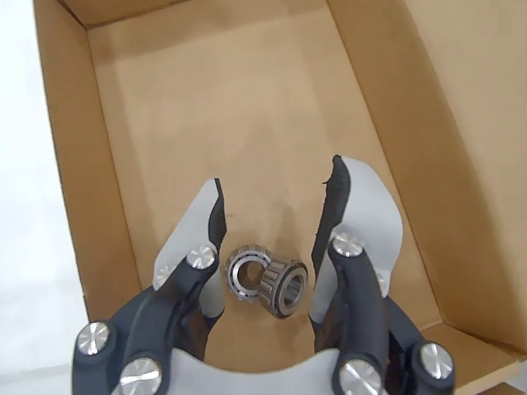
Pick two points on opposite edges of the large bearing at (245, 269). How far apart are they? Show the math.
Actual size ~ 3.5 cm
Endpoints: (236, 295), (255, 244)
Size in the image = sqrt((255 - 236)**2 + (295 - 244)**2) = 54 px
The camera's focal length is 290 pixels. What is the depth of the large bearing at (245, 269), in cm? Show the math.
Distance from the camera = focal length * actual size / size in the image = 290 * 3.5 / 54 = 18.8 cm
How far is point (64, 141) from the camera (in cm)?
16.7
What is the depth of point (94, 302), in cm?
15.0
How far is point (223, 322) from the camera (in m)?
0.201
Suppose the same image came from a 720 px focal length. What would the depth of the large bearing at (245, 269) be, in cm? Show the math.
Distance from the camera = focal length * actual size / size in the image = 720 * 3.5 / 54 = 46.7 cm
